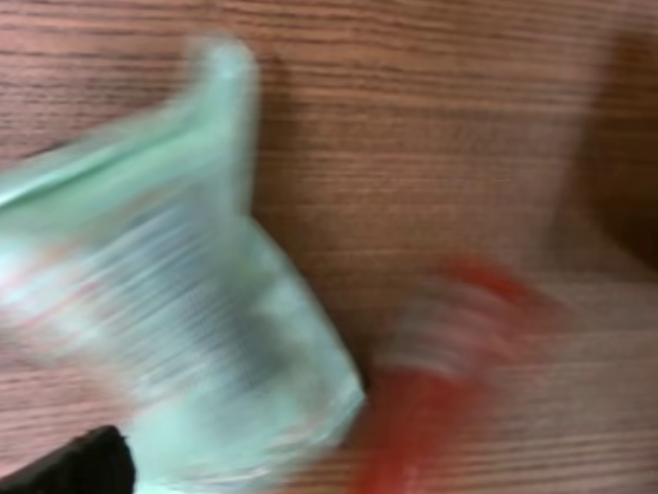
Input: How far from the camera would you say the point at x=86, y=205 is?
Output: ~16.1 cm
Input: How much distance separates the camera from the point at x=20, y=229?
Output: ~16.2 cm
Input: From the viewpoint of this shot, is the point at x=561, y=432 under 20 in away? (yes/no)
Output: yes
